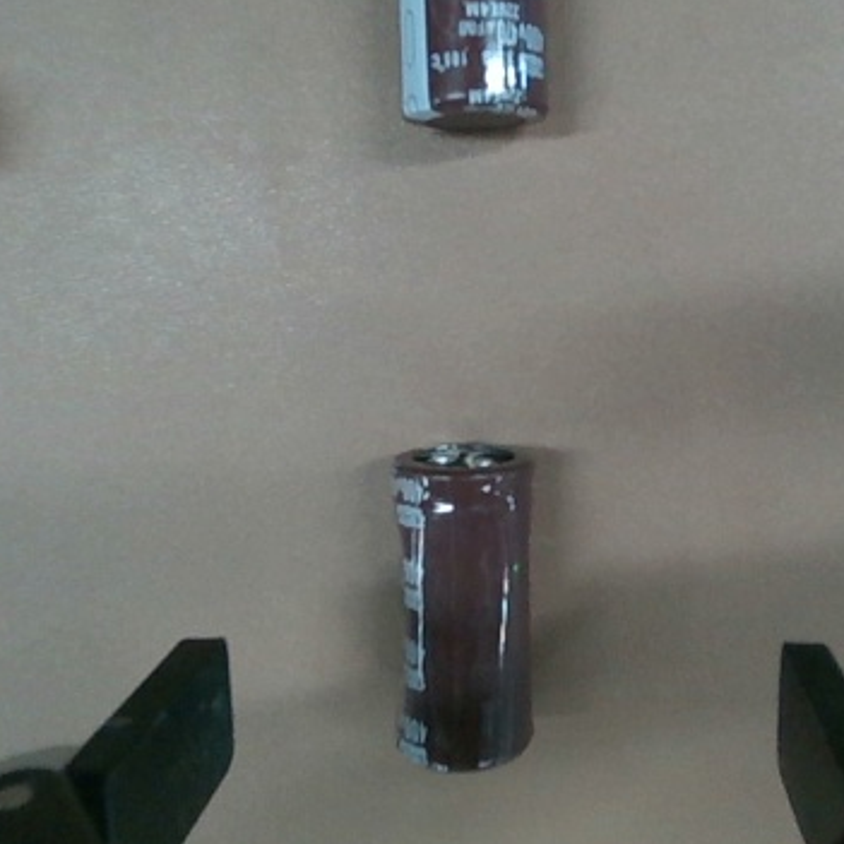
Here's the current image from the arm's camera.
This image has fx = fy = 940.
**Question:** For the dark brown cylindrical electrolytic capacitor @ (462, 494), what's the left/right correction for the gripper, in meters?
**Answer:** left by 0.009

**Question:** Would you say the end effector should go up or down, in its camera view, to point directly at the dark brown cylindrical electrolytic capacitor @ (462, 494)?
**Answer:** up

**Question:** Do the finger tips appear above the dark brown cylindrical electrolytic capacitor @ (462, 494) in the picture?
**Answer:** no

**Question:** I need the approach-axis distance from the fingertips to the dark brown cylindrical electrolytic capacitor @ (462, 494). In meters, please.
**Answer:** 0.021

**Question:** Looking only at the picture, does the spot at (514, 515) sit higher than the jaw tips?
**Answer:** yes

